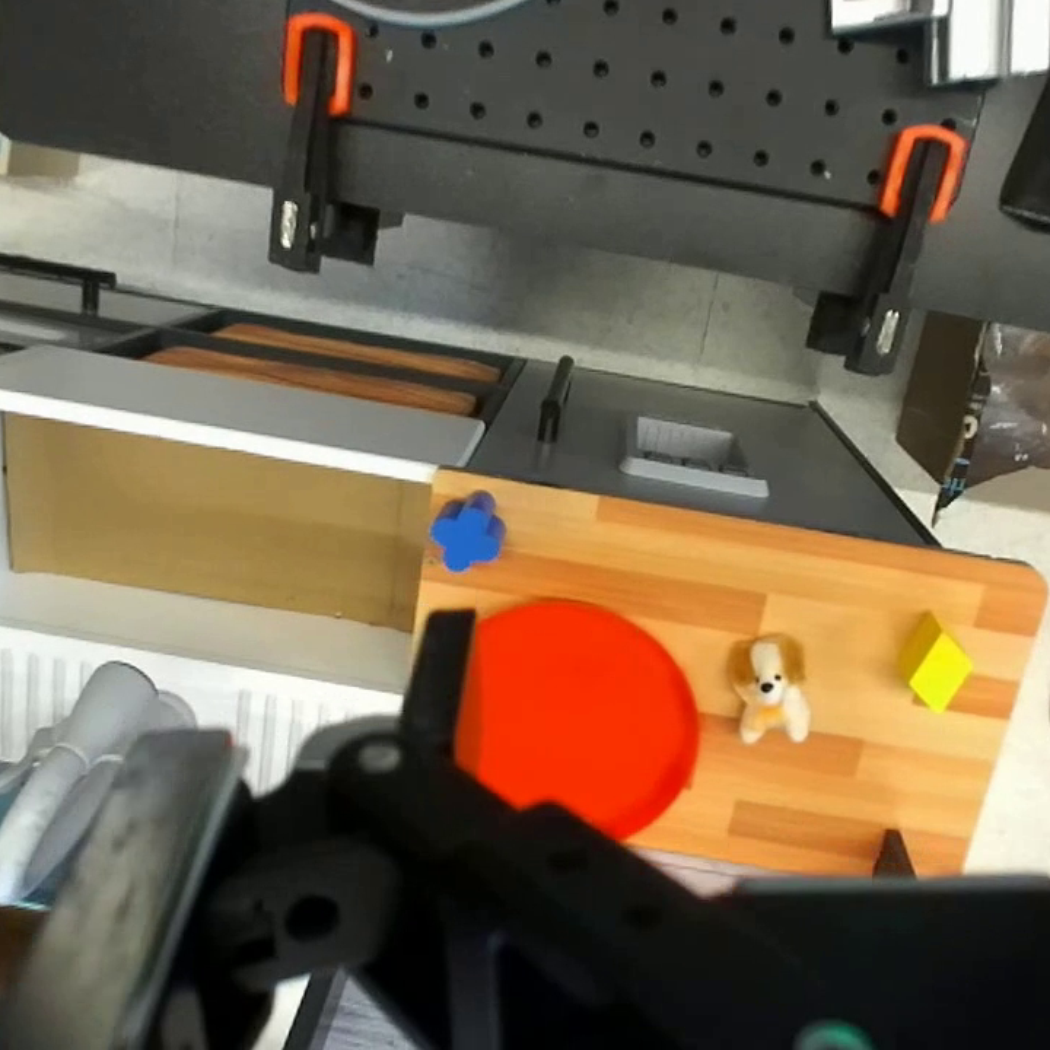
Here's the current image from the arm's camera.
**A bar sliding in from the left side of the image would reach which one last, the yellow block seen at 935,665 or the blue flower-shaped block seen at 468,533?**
The yellow block

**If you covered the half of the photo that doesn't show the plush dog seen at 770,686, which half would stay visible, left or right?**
Right

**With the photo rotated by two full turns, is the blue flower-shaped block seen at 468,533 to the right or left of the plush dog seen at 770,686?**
Left

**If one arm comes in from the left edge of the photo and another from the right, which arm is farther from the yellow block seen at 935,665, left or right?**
Left

